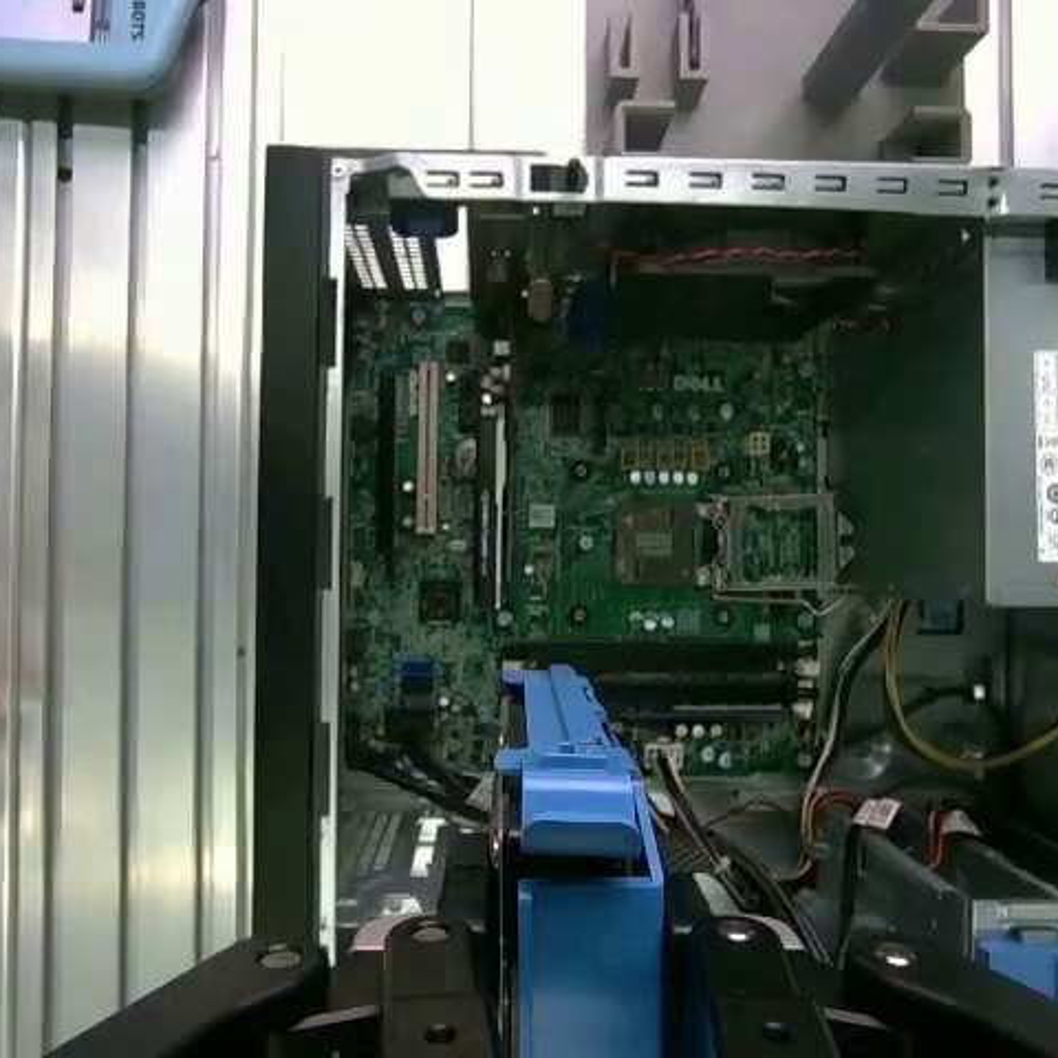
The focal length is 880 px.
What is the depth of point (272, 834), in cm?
28.8
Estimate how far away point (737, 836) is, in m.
0.455
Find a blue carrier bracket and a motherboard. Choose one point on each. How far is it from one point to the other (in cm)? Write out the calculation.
Blue carrier bracket: pixel (587, 869), depth ≈ 13.1 cm
Motherboard: pixel (611, 512), depth ≈ 45.2 cm
Difference across the image ≈ 7.5 cm
Depth difference = 45.2 - 13.1 = 32.1 cm
Total distance = sqrt(difference across the image^2 + depth difference^2) = sqrt(7.5^2 + 32.1^2) = 33.0 cm
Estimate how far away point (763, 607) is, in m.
0.453
